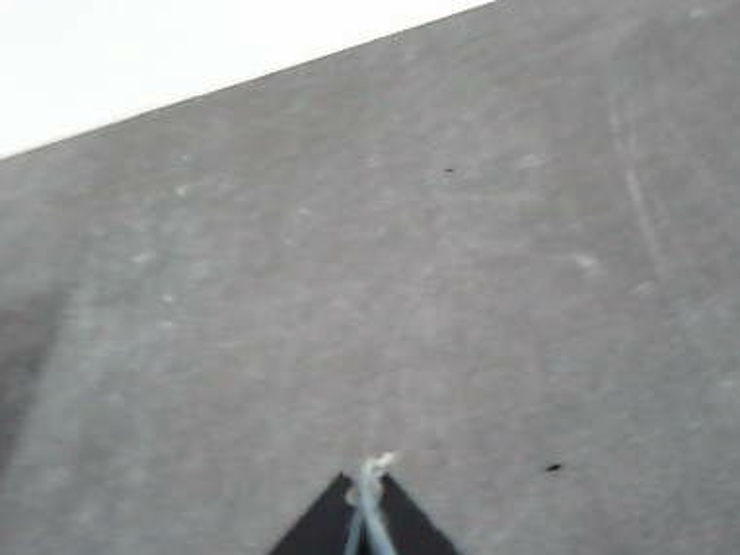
The spot at pixel column 287, row 308 to the spot at pixel column 413, row 462, how far in inches?

~5.2 in

Of the spot at pixel column 413, row 462 and the spot at pixel column 41, row 312, is the latter farther from the camera? Yes or no?

yes

If I'm looking through this camera, how far away is the spot at pixel column 507, row 145 in inches?

Looks like 19.9 in.

Which object, the spot at pixel column 466, row 94 or the spot at pixel column 425, row 355, has more distance to the camera?

My answer is the spot at pixel column 466, row 94.

How far does the camera sit from the spot at pixel column 287, row 308 in inches?

About 16.4 in from the camera.

What depth would a depth sensor at the camera report for the spot at pixel column 536, row 4 in inches?

I'd estimate 27.5 in.

Using depth, how far is the spot at pixel column 466, row 94 from the spot at pixel column 507, row 145 in inches?

It comes to 3.7 in.

